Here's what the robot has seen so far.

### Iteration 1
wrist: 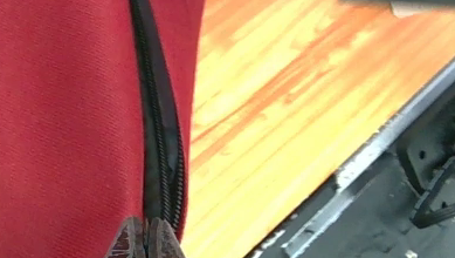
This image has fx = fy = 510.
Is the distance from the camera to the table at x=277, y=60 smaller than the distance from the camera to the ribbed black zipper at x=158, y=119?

no

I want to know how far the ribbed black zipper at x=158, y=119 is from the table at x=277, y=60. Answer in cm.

9.7 centimetres

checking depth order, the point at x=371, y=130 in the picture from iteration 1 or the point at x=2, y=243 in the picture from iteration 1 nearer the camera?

the point at x=2, y=243 in the picture from iteration 1


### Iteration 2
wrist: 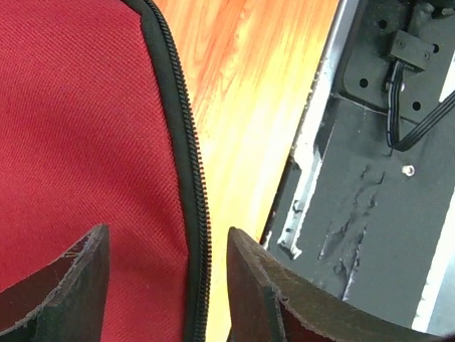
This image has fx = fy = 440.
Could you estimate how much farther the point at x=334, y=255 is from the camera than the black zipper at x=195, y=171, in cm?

14.6 centimetres


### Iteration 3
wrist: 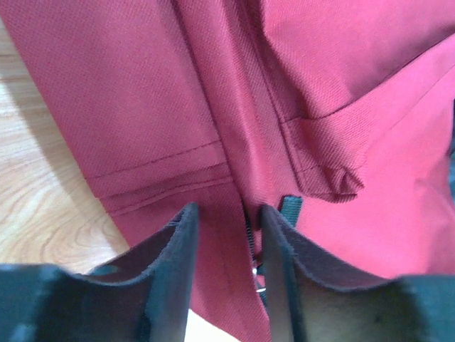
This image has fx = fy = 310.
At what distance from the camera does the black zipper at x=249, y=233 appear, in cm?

14.8 centimetres


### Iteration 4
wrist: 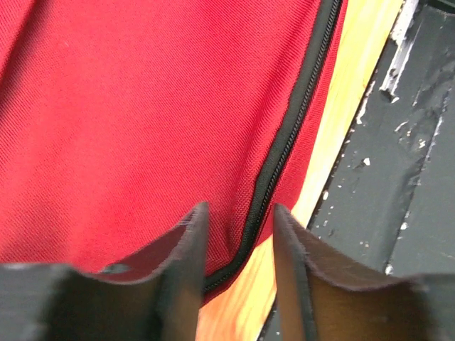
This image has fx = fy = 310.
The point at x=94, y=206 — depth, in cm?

16.3 centimetres

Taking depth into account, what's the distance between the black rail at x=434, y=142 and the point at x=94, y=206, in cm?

24.9 centimetres

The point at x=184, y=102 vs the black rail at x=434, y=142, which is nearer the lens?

the point at x=184, y=102

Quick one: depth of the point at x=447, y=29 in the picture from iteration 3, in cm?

20.5 centimetres


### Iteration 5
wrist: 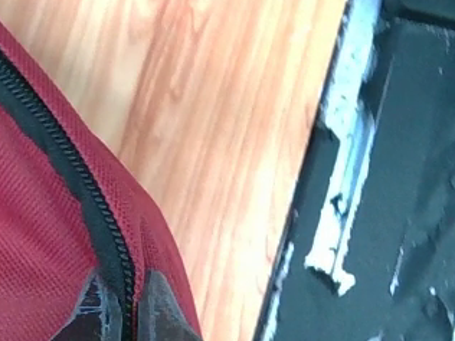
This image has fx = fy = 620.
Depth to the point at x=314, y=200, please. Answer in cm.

23.4 centimetres

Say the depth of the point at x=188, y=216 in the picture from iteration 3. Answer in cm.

12.2 centimetres

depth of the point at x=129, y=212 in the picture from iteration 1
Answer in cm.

20.4 centimetres


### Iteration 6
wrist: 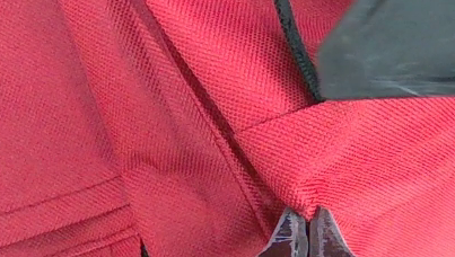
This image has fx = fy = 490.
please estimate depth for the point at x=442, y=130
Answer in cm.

14.4 centimetres

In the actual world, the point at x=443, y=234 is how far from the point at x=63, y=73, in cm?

15.3 centimetres

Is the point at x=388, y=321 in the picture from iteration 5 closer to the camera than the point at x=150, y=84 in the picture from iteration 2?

no

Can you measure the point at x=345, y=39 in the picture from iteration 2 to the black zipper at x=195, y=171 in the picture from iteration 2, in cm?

19.3 centimetres

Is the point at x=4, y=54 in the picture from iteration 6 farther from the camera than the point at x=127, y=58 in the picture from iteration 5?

no

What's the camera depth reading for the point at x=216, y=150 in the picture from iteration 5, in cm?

23.9 centimetres

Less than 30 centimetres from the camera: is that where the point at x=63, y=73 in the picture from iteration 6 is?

yes

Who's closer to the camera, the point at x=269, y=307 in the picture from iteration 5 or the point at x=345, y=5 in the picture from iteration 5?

the point at x=269, y=307 in the picture from iteration 5

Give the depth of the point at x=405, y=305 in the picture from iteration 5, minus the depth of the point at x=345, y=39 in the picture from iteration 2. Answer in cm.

-7.1 centimetres

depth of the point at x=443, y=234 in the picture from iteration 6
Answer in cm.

18.7 centimetres

